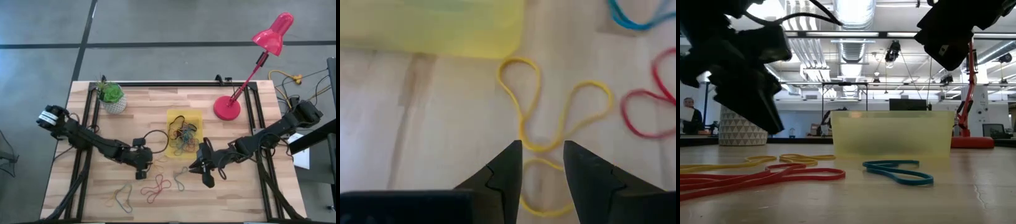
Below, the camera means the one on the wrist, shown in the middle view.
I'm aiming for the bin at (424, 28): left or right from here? Pretty sure it's left.
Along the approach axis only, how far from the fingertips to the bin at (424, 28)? 9.3 centimetres or so.
